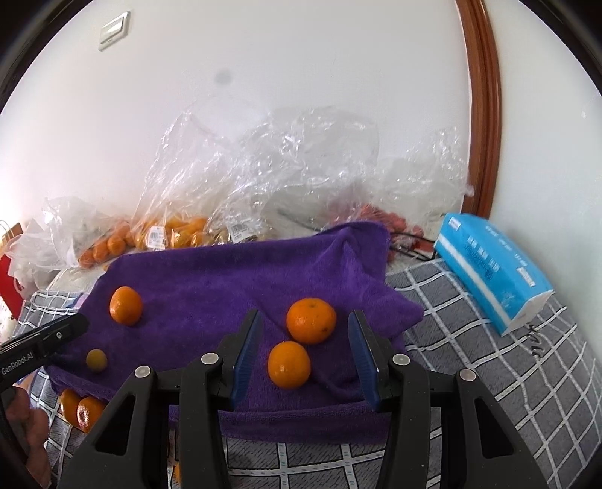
depth at the small orange near 289,364 - 15 centimetres
the spot at 314,154 camera depth - 24 centimetres
the spot at 498,258 observed depth - 17 centimetres
